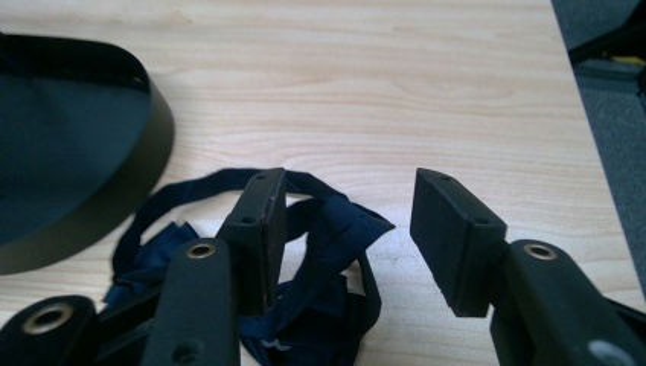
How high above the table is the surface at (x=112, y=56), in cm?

Around 2.2 centimetres.

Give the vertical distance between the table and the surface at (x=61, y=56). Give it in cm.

Around 1.8 centimetres.

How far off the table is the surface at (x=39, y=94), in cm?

Around 0.0 centimetres.

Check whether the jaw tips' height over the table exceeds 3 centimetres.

Yes.

